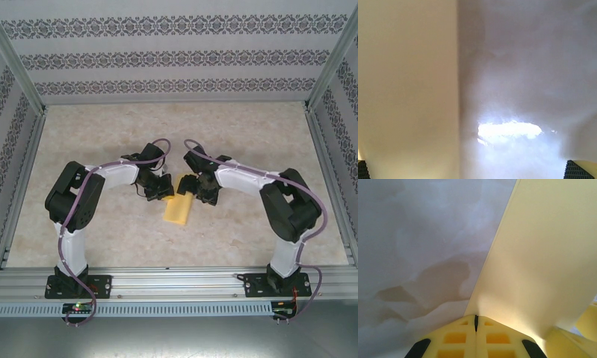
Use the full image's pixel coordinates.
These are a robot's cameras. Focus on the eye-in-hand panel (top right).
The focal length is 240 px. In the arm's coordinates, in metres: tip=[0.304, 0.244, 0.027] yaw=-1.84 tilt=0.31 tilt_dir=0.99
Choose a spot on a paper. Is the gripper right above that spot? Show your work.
Paper: pixel (393, 55)
Where the gripper would land: (478, 144)
Error right in the image ~ -0.037 m
Error up in the image ~ 0.041 m
Image right, in the arm's axes = (cos(yaw), sin(yaw)) = (cos(-1.84), sin(-1.84)) = (-0.266, -0.964)
Image up, in the arm's axes = (-sin(yaw), cos(yaw)) = (0.964, -0.266)
Move = error right * image right + error up * image up = -0.037 * (-0.266, -0.964) + 0.041 * (0.964, -0.266) = (0.049, 0.025) m
Goal = tip + move = (0.304, 0.244) + (0.049, 0.025) = (0.353, 0.269) m
Length of the move = sqrt(0.049**2 + 0.025**2) = 0.055 m
Lined up (within 0.02 m)? 0.055 >= 0.02, so no
